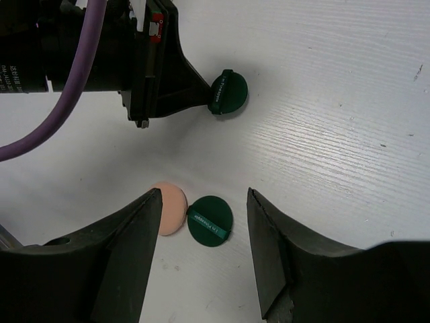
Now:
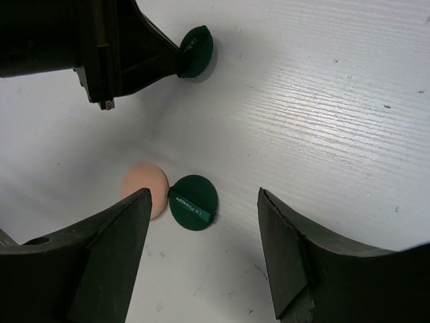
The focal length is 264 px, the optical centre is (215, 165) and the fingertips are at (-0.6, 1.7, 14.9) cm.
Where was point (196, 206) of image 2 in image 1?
[213, 223]
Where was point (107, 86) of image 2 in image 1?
[144, 108]
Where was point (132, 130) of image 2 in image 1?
[156, 153]
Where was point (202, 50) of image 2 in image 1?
[230, 91]
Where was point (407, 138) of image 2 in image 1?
[400, 172]
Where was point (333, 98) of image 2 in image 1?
[337, 136]
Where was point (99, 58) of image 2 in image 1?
[144, 85]
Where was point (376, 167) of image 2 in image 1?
[374, 196]
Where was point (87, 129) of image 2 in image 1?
[112, 149]
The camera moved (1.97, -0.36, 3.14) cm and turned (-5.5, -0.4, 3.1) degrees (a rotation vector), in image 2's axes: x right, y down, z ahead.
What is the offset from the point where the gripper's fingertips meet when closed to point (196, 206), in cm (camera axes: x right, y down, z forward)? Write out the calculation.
Match in image 1: (213, 223)
Lens distortion: small
Without the rotation = (213, 223) rotated by (5.5, 0.4, -3.1) degrees = (217, 197)
Parallax in x = 217 - 196 = 21 px
Pixels from centre = 217 - 215 = 2 px
Depth = (focal length · move right - pixels from centre · move ahead) / parallax = (264 · 1.97 - 2 · 3.14) / 21 = (520.08 - 6.28) / 21 = 513.8 / 21 = 24.5 cm
Right of the camera = (x - centre x) · depth / focal length = (196 - 215) · 24.5 / 264 = -1.8 cm
Down from the camera = (y - centre y) · depth / focal length = (206 - 165) · 24.5 / 264 = 3.8 cm
Offset = (right, down, depth) - fingertips = (-1.8, 3.8, 24.5) - (-0.6, 1.7, 14.9) = (-1.2, 2.1, 9.6) cm
Between the fingers? no
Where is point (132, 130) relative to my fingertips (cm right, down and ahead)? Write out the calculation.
Match in image 1: (156, 153)
Lens distortion: small
Without the rotation = (156, 153) rotated by (5.5, 0.4, -3.1) degrees = (156, 131)
Parallax in x = 156 - 132 = 24 px
Pixels from centre = 156 - 215 = -59 px
Depth = (focal length · move right - pixels from centre · move ahead) / parallax = (264 · 1.97 - (-59) · 3.14) / 24 = (520.08 - (-185.26)) / 24 = 705.34 / 24 = 29.4 cm
Right of the camera = (x - centre x) · depth / focal length = (132 - 215) · 29.4 / 264 = -9.2 cm
Down from the camera = (y - centre y) · depth / focal length = (130 - 165) · 29.4 / 264 = -3.9 cm
Offset = (right, down, depth) - fingertips = (-9.2, -3.9, 29.4) - (-0.6, 1.7, 14.9) = (-8.6, -5.6, 14.5) cm
Between the fingers? no
